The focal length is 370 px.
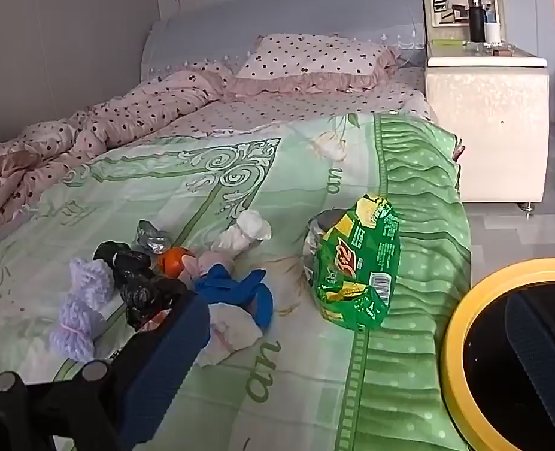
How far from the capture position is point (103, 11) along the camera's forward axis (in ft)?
6.827

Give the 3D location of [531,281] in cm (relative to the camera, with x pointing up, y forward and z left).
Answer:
(-7.0, 33.6, -27.8)

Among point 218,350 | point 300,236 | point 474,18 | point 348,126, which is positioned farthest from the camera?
point 474,18

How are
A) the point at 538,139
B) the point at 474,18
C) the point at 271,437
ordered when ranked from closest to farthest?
the point at 271,437
the point at 538,139
the point at 474,18

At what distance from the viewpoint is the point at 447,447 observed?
220mm

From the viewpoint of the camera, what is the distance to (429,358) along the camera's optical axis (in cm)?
28.5

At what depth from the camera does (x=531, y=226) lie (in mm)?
1137

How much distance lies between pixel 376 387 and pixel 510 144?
1210mm

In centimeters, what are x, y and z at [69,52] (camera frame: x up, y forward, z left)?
(102.9, 191.3, 141.1)

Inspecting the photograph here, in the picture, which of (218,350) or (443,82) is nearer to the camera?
(218,350)

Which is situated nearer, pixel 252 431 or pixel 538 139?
pixel 252 431

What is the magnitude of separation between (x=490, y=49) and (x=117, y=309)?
1462 millimetres

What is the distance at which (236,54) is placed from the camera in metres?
2.097

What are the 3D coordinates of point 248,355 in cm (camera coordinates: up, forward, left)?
(-11.8, 32.3, 3.1)

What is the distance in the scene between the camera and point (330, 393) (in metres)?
0.266

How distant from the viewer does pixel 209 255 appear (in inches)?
17.61

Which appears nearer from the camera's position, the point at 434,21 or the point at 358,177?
the point at 358,177

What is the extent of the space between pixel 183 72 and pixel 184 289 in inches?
69.88

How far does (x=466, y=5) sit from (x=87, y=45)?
2.427 meters

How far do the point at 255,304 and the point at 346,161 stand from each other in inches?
14.79

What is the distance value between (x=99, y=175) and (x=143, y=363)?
37.50 inches

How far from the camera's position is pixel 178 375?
0.091m

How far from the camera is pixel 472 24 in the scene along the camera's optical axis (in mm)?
1518
